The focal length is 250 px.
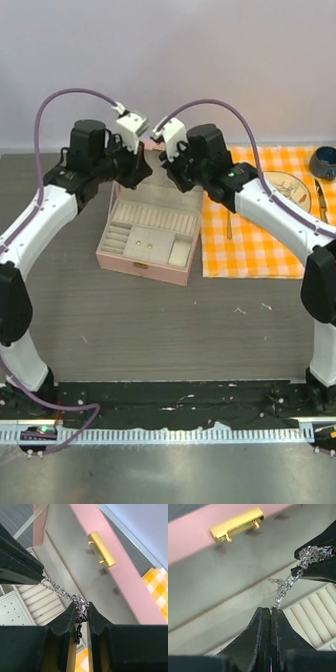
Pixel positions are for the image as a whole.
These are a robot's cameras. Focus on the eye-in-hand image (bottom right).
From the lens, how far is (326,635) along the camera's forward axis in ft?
0.998

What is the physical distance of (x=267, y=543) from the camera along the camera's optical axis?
0.686ft

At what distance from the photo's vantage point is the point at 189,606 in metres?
0.235

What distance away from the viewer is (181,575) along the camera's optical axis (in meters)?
0.186

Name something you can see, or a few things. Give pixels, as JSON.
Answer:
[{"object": "chain", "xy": [286, 586]}]

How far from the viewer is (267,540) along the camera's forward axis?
0.675 feet

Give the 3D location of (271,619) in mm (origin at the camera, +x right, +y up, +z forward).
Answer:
(9, -15, 120)

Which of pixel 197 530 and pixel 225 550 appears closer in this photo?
pixel 197 530

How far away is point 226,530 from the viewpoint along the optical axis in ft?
0.469

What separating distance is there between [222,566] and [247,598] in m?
0.076

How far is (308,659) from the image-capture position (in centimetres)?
3.4

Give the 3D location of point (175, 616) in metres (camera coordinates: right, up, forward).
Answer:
(-0.069, -0.026, 0.237)

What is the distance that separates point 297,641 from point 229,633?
21.0 cm

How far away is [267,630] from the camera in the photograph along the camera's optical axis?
10.6 centimetres

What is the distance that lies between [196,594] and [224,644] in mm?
97

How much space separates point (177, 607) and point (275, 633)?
0.144 meters

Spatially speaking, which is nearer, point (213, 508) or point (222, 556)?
point (213, 508)

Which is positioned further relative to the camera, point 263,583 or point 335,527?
point 263,583
